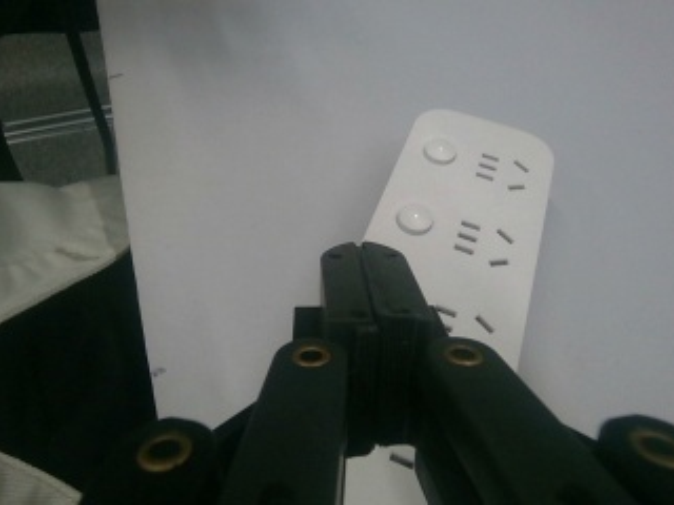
farther from camera (point (626, 114) vs point (268, 352)): point (626, 114)
d(the strip located at (479, 200), point (268, 352)): 11.1 centimetres
the strip located at (479, 200) camera depth: 20.3 centimetres
which farther point (481, 120) or point (207, 95): point (207, 95)
point (573, 407) range from camera: 19.0 centimetres
distance from camera to point (74, 470): 18.1 centimetres
